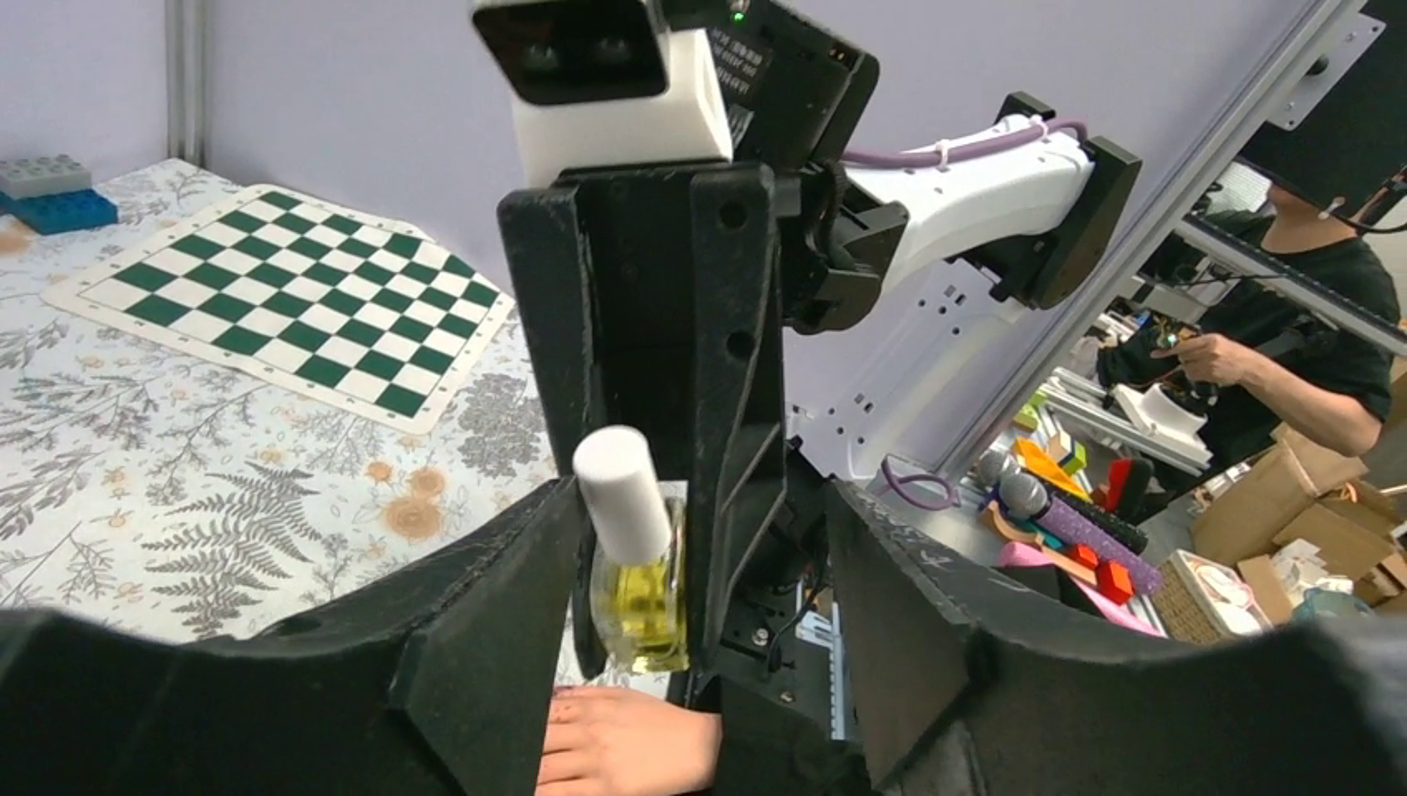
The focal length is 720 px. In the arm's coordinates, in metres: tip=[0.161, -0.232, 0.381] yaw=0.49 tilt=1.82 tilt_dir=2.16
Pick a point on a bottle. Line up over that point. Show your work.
Bottle: at (637, 521)
Where the gripper would land: (666, 552)
Gap right in the picture ~ -0.010 m
Gap up in the picture ~ -0.004 m
Picture right, in the arm's axes = (cos(yaw), sin(yaw)) = (cos(0.49), sin(0.49)) = (0.882, 0.471)
Picture up, in the arm's axes = (-sin(yaw), cos(yaw)) = (-0.471, 0.882)
Move = gap right * picture right + gap up * picture up = -0.010 * (0.882, 0.471) + (-0.004) * (-0.471, 0.882) = (-0.007, -0.008) m
New position = tip + move = (0.161, -0.232) + (-0.007, -0.008) = (0.154, -0.240) m
Distance to move = sqrt((-0.007)**2 + (-0.008)**2) = 0.011 m
Lined up before moving (within 0.02 m)? 0.011 < 0.02, so yes
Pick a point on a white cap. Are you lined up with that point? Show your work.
White cap: at (613, 463)
Where the gripper would land: (666, 552)
Gap right in the picture ~ -0.020 m
Gap up in the picture ~ -0.001 m
Picture right, in the arm's axes = (cos(yaw), sin(yaw)) = (cos(0.49), sin(0.49)) = (0.882, 0.471)
Picture up, in the arm's axes = (-sin(yaw), cos(yaw)) = (-0.471, 0.882)
Move = gap right * picture right + gap up * picture up = -0.020 * (0.882, 0.471) + (-0.001) * (-0.471, 0.882) = (-0.017, -0.010) m
New position = tip + move = (0.161, -0.232) + (-0.017, -0.010) = (0.144, -0.242) m
Distance to move = sqrt((-0.017)**2 + (-0.010)**2) = 0.01972 m
Lined up (within 0.02 m)? 0.01972 < 0.02, so yes
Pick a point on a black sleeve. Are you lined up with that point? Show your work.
Black sleeve: at (778, 758)
Where the gripper would land: (666, 552)
Gap right in the picture ~ 0.177 m
Gap up in the picture ~ 0.140 m (measured in the arm's xy plane; from this camera angle, the point appears below the landing spot)
Picture right, in the arm's axes = (cos(yaw), sin(yaw)) = (cos(0.49), sin(0.49)) = (0.882, 0.471)
Picture up, in the arm's axes = (-sin(yaw), cos(yaw)) = (-0.471, 0.882)
Move = gap right * picture right + gap up * picture up = 0.177 * (0.882, 0.471) + 0.140 * (-0.471, 0.882) = (0.090, 0.207) m
New position = tip + move = (0.161, -0.232) + (0.090, 0.207) = (0.251, -0.025) m
Distance to move = sqrt(0.090**2 + 0.207**2) = 0.226 m
Lined up (within 0.02 m)? 0.226 >= 0.02, so no
